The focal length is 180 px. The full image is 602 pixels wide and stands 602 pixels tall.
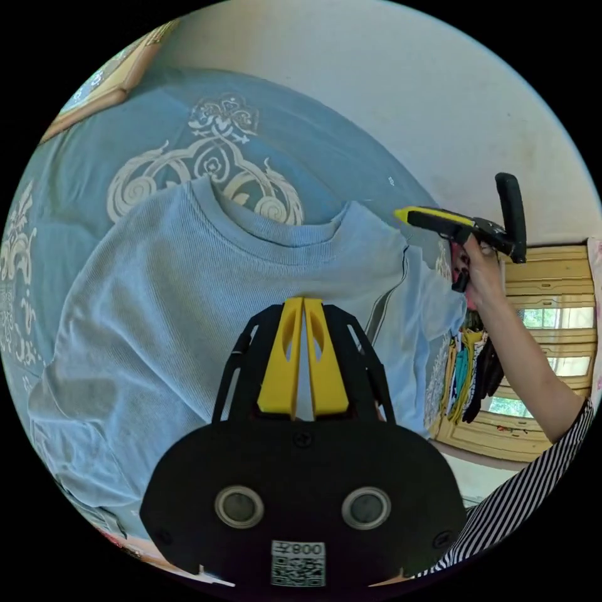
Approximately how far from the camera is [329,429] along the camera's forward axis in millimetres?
49

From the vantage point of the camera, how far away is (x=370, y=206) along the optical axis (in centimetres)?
32.9

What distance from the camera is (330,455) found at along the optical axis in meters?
0.042

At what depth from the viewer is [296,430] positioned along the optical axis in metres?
0.049

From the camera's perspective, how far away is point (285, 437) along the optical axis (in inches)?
1.86

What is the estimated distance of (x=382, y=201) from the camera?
1.162ft
